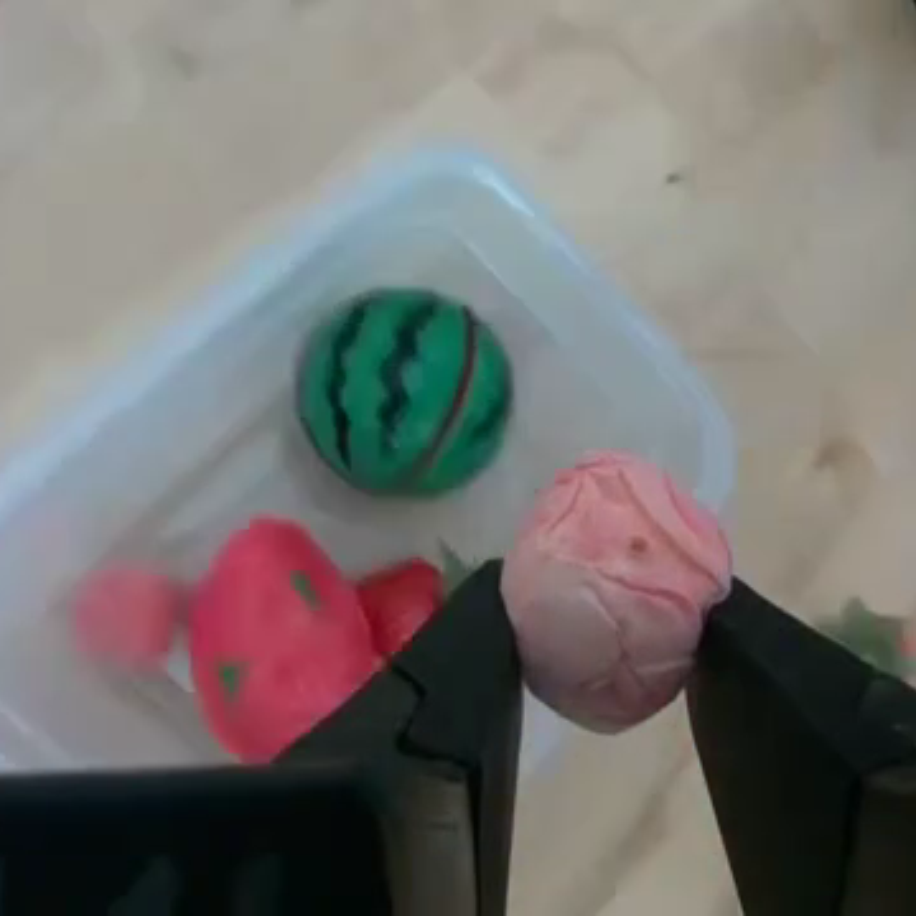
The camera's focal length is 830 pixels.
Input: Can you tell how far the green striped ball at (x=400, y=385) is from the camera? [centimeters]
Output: About 21 centimeters
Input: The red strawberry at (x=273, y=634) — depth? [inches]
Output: About 8 inches
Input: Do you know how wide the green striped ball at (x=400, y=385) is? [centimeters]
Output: About 6 centimeters
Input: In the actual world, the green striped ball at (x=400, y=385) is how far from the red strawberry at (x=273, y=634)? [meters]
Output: About 0.07 meters
